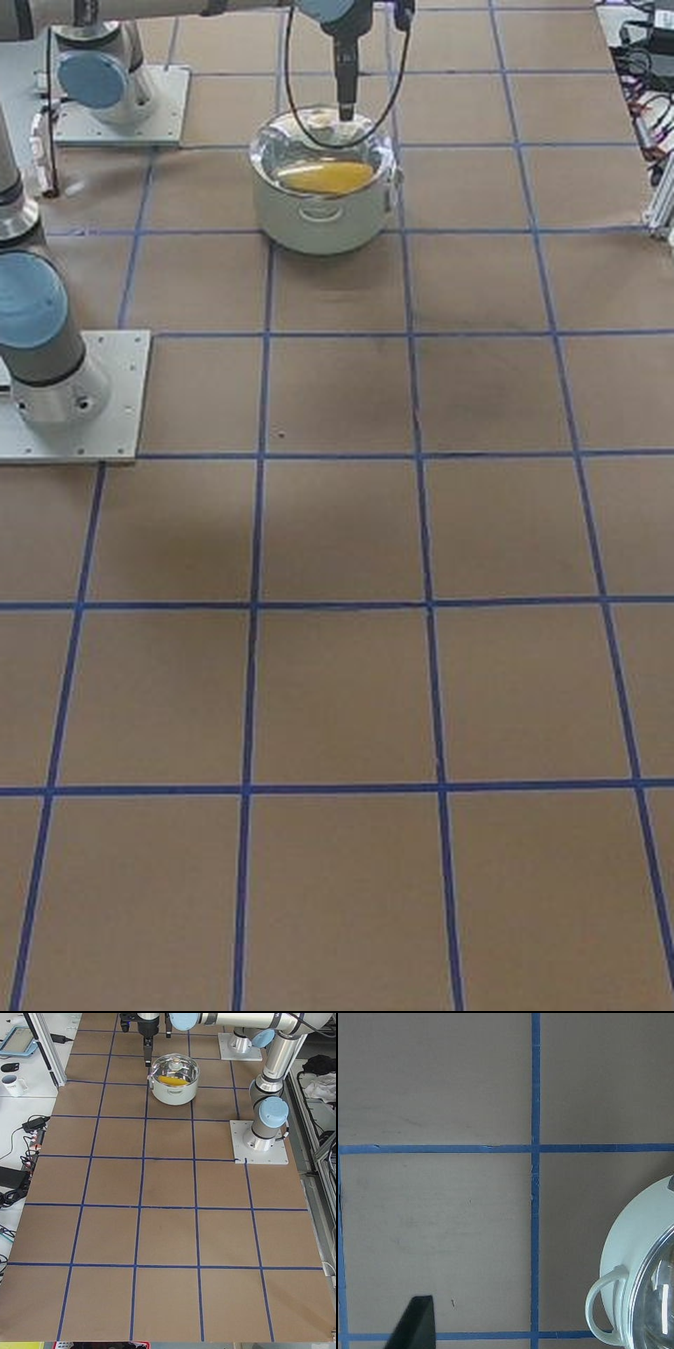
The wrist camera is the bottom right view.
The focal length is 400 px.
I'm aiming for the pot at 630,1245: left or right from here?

right

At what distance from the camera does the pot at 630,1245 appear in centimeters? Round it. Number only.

40

